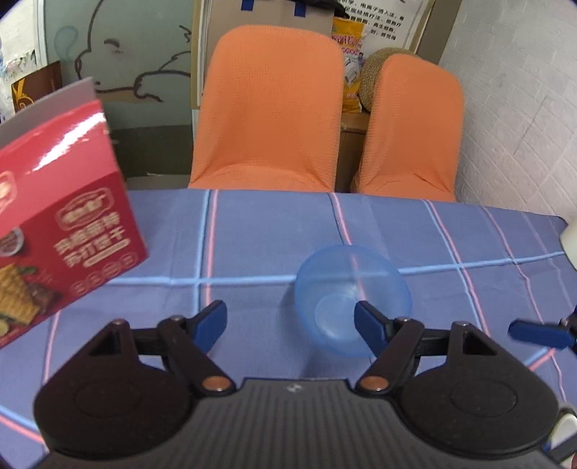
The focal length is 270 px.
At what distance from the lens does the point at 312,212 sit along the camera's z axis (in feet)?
1.018

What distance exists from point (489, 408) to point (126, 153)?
1.535 m

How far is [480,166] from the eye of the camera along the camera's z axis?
2.661 feet

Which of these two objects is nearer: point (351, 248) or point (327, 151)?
point (351, 248)

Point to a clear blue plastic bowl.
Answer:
(352, 298)

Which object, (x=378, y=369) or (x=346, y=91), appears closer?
(x=378, y=369)

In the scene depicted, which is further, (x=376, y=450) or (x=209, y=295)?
(x=209, y=295)

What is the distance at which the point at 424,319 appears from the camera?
245mm

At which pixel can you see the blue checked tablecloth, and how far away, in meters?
(252, 231), 0.277 meters

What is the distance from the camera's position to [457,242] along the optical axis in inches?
12.91

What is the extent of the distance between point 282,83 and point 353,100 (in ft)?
1.631

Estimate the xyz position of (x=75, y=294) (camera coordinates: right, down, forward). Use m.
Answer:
(-0.201, 0.049, 0.176)

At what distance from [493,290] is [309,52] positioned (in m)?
0.622

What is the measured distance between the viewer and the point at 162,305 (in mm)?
208

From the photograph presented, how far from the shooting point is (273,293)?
9.35 inches

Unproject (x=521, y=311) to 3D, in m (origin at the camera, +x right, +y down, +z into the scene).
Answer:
(0.315, 0.100, 0.271)

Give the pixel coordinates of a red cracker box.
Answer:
[54,235]

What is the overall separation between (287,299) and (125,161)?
1396 millimetres

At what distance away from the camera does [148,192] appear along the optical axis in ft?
0.919

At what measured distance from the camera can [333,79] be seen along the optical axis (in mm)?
571
